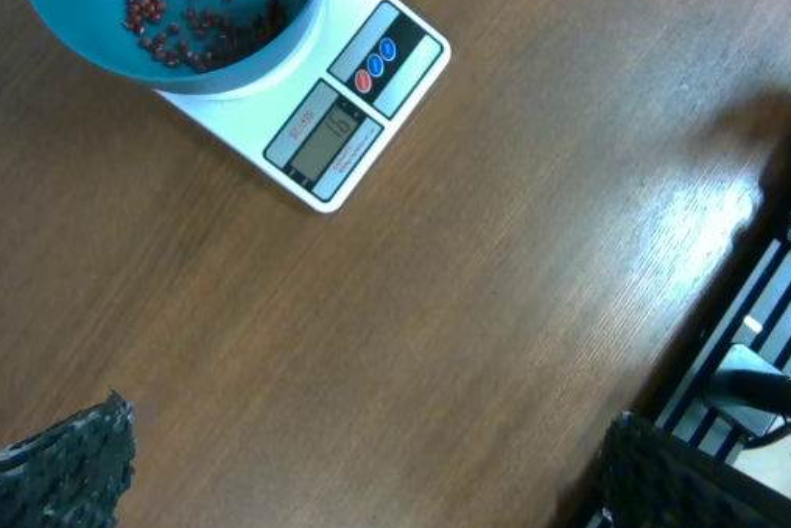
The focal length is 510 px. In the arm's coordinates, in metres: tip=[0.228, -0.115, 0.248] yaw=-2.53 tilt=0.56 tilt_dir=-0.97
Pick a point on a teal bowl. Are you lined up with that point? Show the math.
Teal bowl: pixel (80, 2)
Spot straight below the gripper: (369, 345)
Error right in the picture ≈ -0.174 m
Error up in the picture ≈ 0.201 m
Picture right, in the arm's axes = (cos(yaw), sin(yaw)) = (cos(-2.53), sin(-2.53)) = (-0.819, -0.574)
Picture up, in the arm's axes = (-sin(yaw), cos(yaw)) = (0.574, -0.819)
Move = error right × picture right + error up × picture up = -0.174 × (-0.819, -0.574) + 0.201 × (0.574, -0.819) = (0.258, -0.065) m
Goal = tip + move = (0.228, -0.115) + (0.258, -0.065) = (0.486, -0.180) m
Length of the move = √(0.258² + (-0.065)²) = 0.266 m
Lined up (within 0.02 m)? 0.266 ≥ 0.02, so no
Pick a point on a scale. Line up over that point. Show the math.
Scale: pixel (310, 122)
Spot straight below the gripper: (369, 345)
Error right in the picture ≈ -0.043 m
Error up in the picture ≈ 0.151 m
Picture right, in the arm's axes = (cos(yaw), sin(yaw)) = (cos(-2.53), sin(-2.53)) = (-0.819, -0.574)
Picture up, in the arm's axes = (-sin(yaw), cos(yaw)) = (0.574, -0.819)
Move = error right × picture right + error up × picture up = -0.043 × (-0.819, -0.574) + 0.151 × (0.574, -0.819) = (0.122, -0.099) m
Goal = tip + move = (0.228, -0.115) + (0.122, -0.099) = (0.350, -0.214) m
Length of the move = √(0.122² + (-0.099)²) = 0.157 m
Lined up before the move (within 0.02 m)? 0.157 ≥ 0.02, so no
